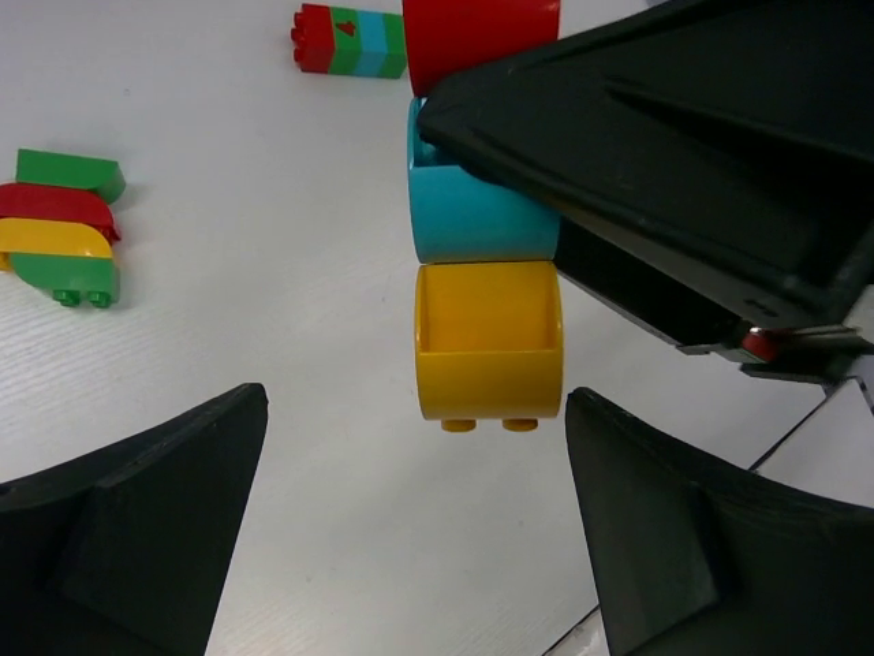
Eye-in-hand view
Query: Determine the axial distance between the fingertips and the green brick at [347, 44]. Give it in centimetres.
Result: That'd be 30.4 cm.
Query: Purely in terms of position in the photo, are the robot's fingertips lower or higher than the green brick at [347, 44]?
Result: In the photo, the robot's fingertips appear lower than the green brick at [347, 44].
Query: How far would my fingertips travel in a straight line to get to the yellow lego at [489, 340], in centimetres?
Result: It's 3.7 cm.
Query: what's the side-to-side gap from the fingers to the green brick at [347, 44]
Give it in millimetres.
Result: Close to 54 mm left.
